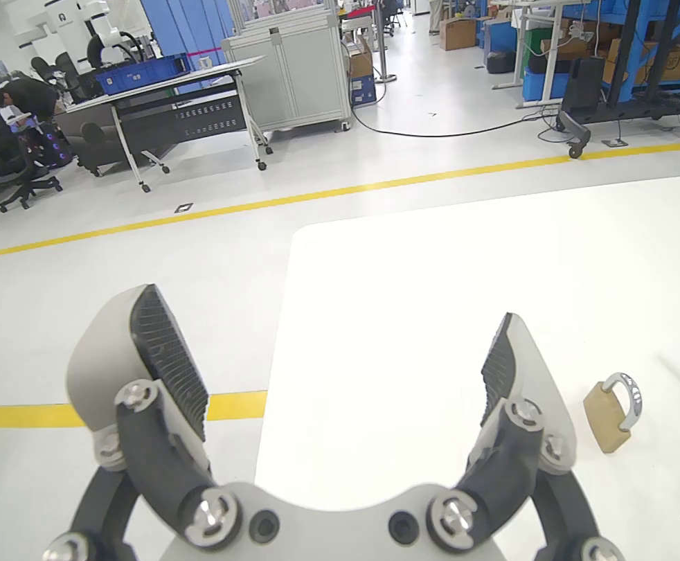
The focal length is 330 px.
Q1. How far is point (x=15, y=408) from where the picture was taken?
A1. 1.25 m

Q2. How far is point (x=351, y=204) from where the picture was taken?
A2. 2.03 m

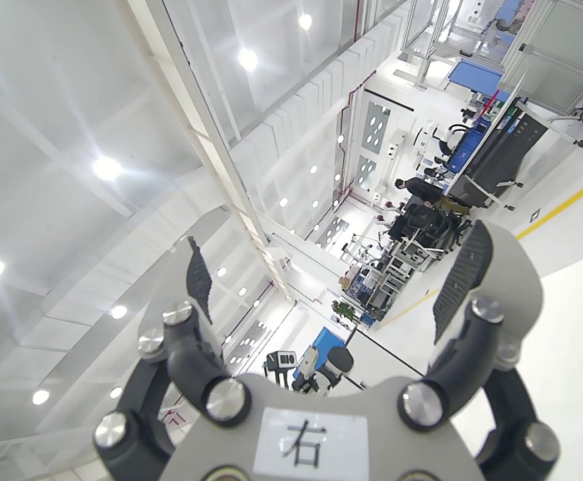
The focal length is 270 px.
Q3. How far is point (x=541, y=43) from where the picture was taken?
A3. 1.92 m

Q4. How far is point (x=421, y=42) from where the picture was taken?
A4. 2.93 m

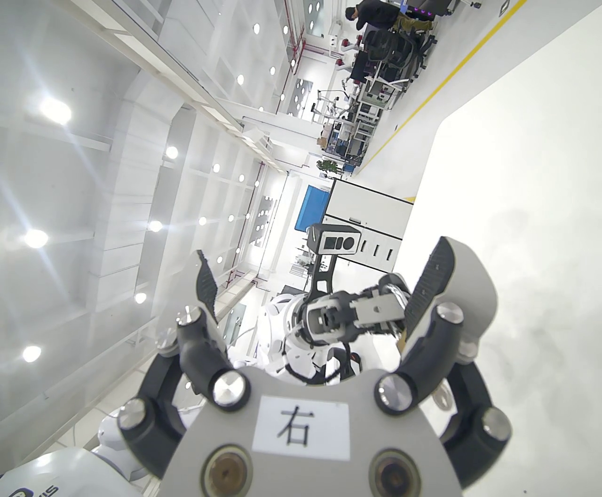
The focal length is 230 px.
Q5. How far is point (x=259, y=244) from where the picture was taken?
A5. 6.59 m

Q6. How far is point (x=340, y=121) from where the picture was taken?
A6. 5.64 m

